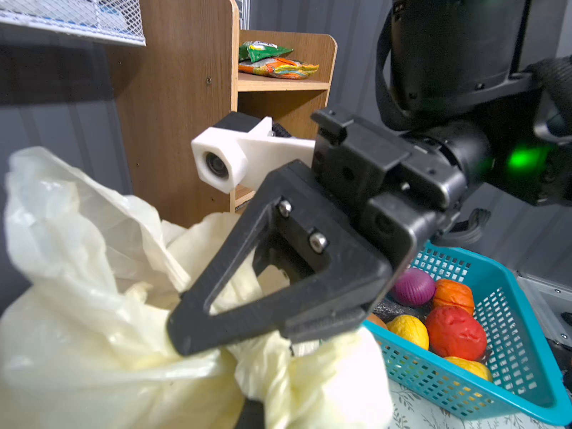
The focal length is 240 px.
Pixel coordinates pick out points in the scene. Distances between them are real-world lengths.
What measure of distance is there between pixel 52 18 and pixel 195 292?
0.951 ft

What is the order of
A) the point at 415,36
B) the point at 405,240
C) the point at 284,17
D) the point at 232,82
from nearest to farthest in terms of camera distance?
the point at 405,240 → the point at 415,36 → the point at 232,82 → the point at 284,17

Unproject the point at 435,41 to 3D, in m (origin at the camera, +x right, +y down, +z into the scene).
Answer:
(0.072, -0.079, 0.121)

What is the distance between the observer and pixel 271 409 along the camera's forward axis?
62mm

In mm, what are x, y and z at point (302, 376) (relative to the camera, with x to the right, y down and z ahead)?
(5, 45, 72)

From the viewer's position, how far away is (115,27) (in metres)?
0.26

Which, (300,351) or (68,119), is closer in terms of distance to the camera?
(300,351)

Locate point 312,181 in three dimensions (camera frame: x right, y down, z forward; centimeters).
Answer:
(1.2, -1.5, 11.4)

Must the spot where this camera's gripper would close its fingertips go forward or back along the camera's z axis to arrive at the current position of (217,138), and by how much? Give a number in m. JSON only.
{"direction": "forward", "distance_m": 0.057}

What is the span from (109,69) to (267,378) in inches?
19.49

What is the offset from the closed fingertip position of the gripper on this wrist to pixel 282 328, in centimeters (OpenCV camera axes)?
(0.4, -1.3, -0.8)

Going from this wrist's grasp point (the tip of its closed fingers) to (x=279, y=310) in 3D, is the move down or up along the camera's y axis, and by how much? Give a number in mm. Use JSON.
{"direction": "up", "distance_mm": 19}

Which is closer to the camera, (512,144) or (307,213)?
(307,213)

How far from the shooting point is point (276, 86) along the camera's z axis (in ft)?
1.17

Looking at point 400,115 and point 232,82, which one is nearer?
point 400,115

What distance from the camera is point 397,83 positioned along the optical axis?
0.15 m

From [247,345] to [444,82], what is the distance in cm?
14.8

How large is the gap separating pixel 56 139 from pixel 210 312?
0.42m

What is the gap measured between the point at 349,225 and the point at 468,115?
97mm

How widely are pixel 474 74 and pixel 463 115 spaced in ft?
0.07

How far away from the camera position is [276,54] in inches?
19.14

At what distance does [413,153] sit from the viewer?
0.09 meters

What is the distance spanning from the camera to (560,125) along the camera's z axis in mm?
120

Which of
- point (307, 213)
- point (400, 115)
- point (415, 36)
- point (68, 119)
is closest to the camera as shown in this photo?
point (307, 213)

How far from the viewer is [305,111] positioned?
0.56 m

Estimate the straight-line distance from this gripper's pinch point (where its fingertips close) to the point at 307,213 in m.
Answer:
0.05

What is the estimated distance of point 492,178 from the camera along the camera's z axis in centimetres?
14.3
